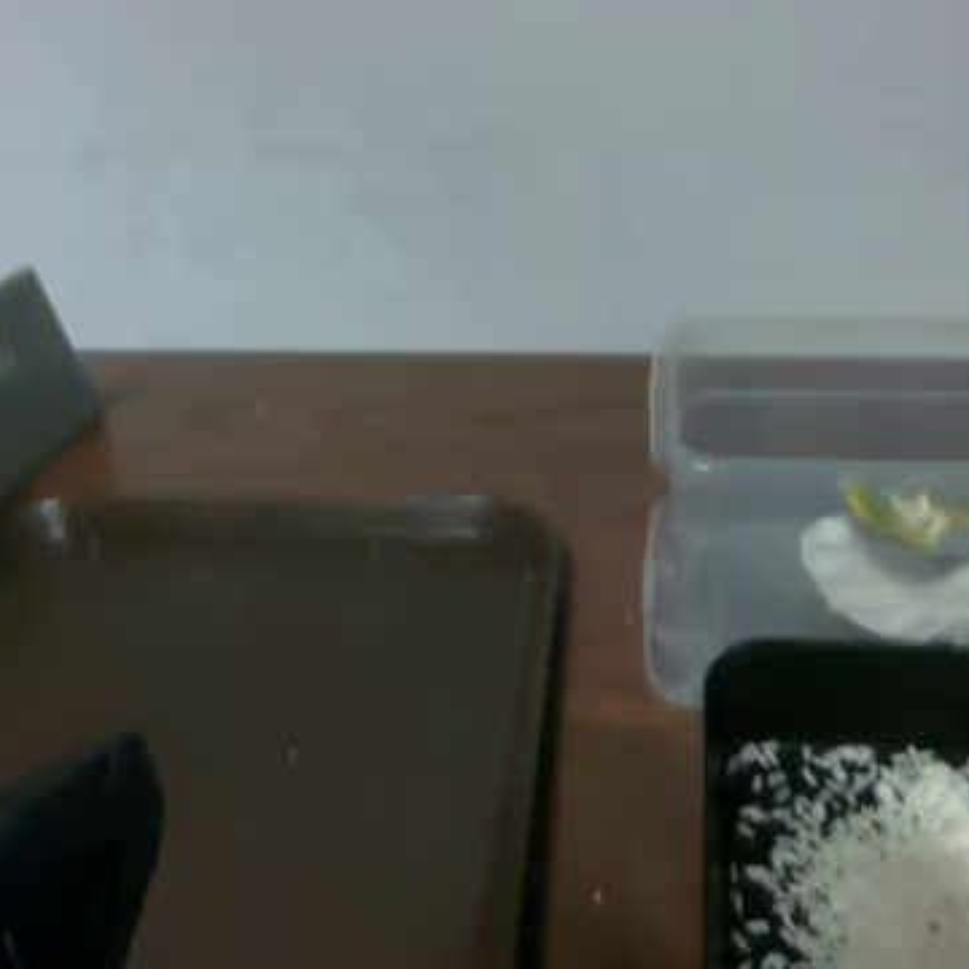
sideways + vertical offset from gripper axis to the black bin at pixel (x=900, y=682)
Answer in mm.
Right by 110 millimeters and down by 112 millimeters
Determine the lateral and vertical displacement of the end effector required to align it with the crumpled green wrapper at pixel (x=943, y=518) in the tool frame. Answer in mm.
Right by 137 millimeters and down by 76 millimeters
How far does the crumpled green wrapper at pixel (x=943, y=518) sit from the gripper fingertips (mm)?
269 millimeters
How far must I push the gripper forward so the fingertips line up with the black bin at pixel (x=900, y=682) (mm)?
167 millimeters
